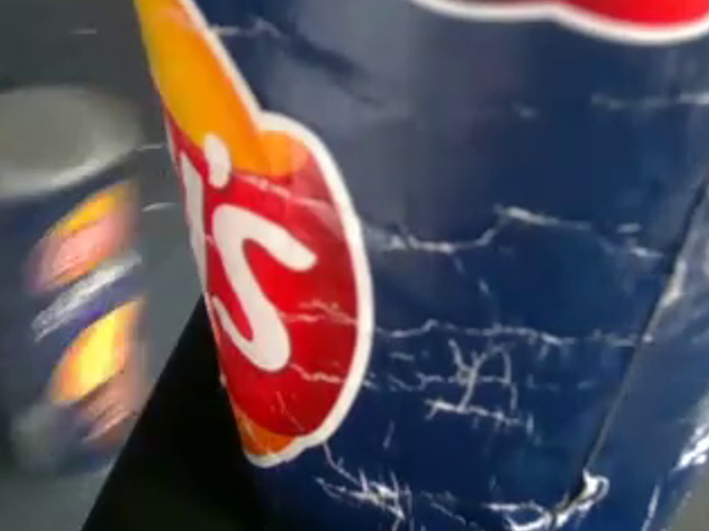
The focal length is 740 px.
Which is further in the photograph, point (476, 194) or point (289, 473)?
point (289, 473)

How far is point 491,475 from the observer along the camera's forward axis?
0.199 ft

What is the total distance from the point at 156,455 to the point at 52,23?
0.33 m

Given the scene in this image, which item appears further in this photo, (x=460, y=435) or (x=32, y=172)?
(x=32, y=172)

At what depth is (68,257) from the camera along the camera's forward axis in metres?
0.29

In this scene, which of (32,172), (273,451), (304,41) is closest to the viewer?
(304,41)

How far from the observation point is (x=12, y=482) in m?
0.40

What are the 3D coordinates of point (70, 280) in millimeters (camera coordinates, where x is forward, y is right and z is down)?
(294, -115, 6)

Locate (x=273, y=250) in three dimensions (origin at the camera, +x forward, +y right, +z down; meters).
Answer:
(0.053, -0.006, -0.001)

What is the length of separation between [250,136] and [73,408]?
331 mm

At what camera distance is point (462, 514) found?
2.52 inches

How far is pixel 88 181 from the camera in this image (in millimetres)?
282

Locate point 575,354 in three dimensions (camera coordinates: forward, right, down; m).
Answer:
(0.053, 0.016, 0.006)

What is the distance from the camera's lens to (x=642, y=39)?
0.04 meters

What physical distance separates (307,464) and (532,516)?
0.065 ft

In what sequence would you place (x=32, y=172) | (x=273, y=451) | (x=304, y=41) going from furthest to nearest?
(x=32, y=172) > (x=273, y=451) > (x=304, y=41)

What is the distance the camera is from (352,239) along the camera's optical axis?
0.05 metres

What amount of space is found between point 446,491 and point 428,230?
0.084 feet

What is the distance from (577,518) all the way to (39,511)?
1.286 ft

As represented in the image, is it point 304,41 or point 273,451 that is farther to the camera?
point 273,451

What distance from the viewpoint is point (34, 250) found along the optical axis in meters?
0.28

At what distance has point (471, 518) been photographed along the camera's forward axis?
2.53 inches
